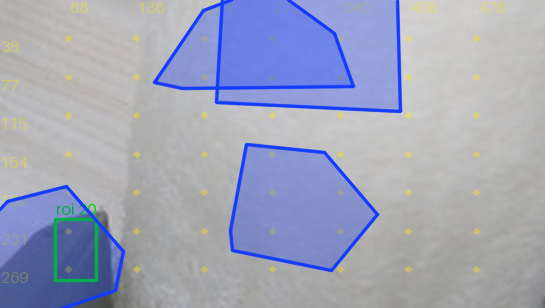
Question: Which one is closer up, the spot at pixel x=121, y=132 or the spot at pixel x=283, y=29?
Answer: The spot at pixel x=283, y=29

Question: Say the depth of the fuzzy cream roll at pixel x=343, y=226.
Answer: Roughly 0.065 meters

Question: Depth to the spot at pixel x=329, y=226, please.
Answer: Roughly 0.065 meters

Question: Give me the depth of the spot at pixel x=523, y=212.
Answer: Roughly 0.069 meters

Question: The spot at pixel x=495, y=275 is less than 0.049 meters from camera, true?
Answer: No

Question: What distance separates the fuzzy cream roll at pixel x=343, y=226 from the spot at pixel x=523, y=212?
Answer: Roughly 0.021 meters

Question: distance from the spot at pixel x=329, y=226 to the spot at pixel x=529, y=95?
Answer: Roughly 0.025 meters

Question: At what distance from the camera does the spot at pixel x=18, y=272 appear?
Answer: Roughly 0.078 meters

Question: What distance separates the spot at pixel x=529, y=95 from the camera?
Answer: Roughly 0.066 meters

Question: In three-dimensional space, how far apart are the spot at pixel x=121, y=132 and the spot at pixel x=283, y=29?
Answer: Roughly 0.079 meters

